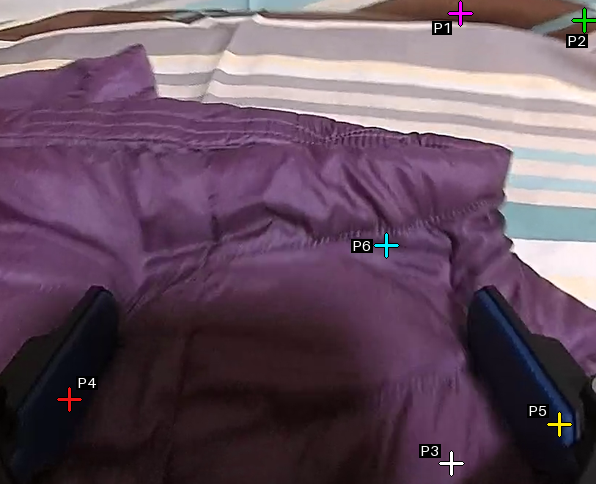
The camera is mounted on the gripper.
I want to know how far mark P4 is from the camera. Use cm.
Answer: Its depth is about 8.7 centimeters.
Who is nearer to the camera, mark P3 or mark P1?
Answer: Mark P3 is in front.
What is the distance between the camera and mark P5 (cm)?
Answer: I'd estimate 6.8 centimeters.
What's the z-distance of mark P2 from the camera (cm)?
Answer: 21.6 centimeters.
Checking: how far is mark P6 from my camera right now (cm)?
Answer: Close to 13.6 centimeters.
